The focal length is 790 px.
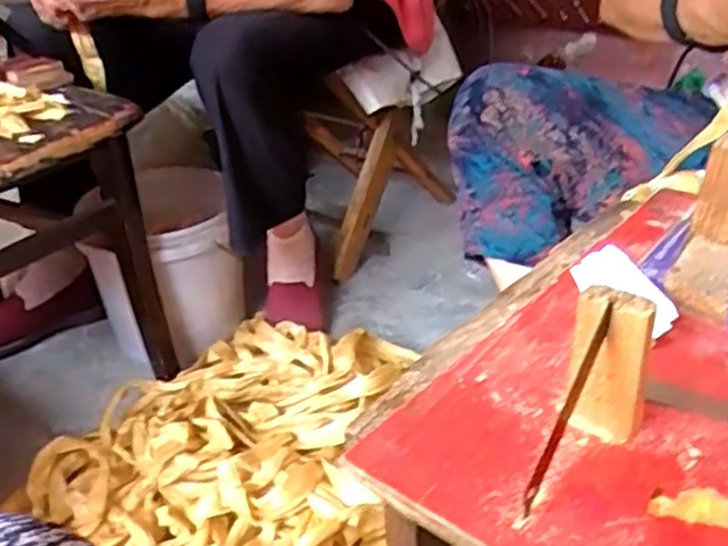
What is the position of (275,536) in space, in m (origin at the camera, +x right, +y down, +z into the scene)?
(-0.096, 0.285, 0.859)

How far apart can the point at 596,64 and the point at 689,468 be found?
1445mm

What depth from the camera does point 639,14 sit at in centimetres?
81.7

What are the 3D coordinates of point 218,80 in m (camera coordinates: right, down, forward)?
(-0.165, -0.219, 0.901)

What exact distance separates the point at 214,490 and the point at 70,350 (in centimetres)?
47.1

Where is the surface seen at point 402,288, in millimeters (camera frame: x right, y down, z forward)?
(65, 27, 1324)

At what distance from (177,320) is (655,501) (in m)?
0.875

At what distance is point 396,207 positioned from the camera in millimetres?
1609

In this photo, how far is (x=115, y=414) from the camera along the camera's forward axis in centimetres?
102.8

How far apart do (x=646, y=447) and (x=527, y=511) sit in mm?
74

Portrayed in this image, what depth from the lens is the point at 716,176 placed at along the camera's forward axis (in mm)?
471

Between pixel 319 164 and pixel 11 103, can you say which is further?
pixel 319 164

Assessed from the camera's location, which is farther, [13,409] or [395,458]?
[13,409]

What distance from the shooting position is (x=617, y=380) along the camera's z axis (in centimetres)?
36.8

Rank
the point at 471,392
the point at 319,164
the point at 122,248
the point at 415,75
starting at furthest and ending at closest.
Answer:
the point at 319,164
the point at 415,75
the point at 122,248
the point at 471,392

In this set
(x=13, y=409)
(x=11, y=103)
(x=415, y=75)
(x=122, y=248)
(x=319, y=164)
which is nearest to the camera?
(x=11, y=103)

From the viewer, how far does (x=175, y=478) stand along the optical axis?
0.896 meters

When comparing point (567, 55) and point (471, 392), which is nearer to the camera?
point (471, 392)

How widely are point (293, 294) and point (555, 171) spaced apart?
1.468ft

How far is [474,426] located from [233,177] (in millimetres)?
705

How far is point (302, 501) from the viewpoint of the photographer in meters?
0.845

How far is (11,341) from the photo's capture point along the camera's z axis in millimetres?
1192

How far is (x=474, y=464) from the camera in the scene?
0.371 m
